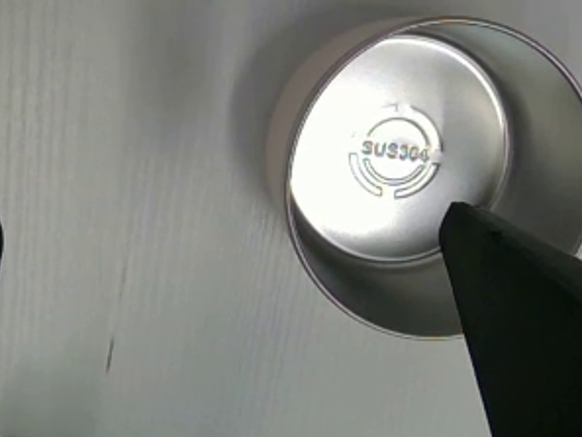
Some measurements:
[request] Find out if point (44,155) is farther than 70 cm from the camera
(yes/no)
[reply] no
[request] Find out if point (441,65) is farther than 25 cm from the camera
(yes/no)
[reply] yes
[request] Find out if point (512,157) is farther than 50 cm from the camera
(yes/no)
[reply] no
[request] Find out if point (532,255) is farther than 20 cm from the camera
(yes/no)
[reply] no
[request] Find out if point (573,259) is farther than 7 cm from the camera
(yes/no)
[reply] yes
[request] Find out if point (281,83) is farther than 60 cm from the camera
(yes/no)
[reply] no
